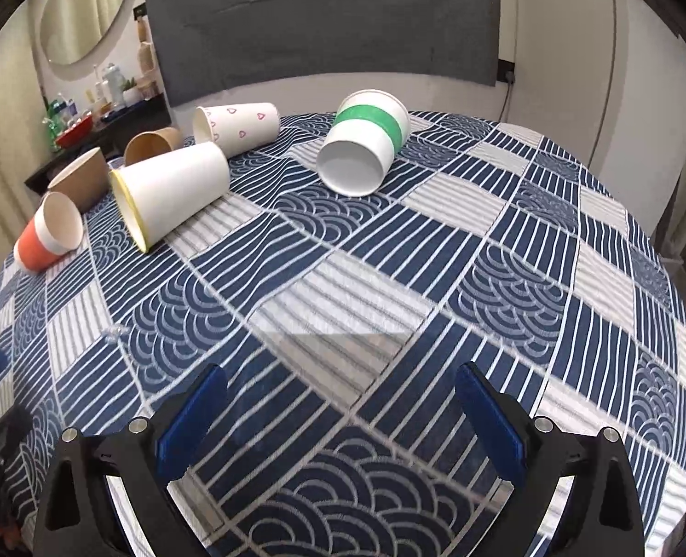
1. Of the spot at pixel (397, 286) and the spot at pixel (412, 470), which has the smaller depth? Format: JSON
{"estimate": "spot at pixel (412, 470)"}
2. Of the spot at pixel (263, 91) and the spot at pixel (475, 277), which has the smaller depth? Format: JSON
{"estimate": "spot at pixel (475, 277)"}
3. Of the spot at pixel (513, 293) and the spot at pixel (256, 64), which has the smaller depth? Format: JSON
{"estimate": "spot at pixel (513, 293)"}
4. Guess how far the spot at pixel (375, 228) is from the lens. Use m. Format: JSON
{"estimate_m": 0.19}
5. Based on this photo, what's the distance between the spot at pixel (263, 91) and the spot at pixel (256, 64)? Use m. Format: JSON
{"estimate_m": 0.11}
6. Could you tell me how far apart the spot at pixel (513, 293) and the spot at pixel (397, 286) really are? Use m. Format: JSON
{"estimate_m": 0.08}
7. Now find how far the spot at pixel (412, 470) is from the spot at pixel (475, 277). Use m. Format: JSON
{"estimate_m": 0.12}
